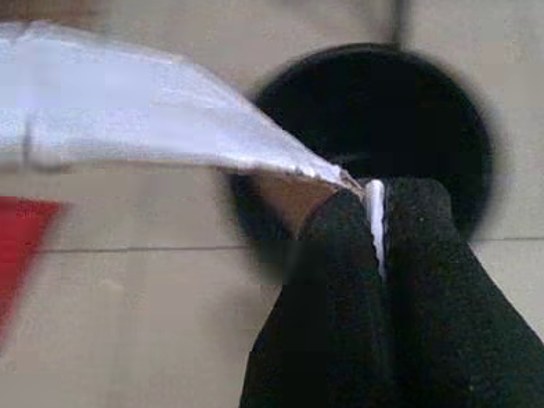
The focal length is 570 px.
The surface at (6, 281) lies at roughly 78.0 cm from the camera.
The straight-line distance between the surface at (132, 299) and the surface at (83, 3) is 49.0 cm.
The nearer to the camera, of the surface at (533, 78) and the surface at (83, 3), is the surface at (533, 78).
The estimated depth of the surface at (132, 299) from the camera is 77.3 cm.
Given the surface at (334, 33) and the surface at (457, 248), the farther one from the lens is the surface at (334, 33).
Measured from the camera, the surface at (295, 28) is 86.6 cm away.
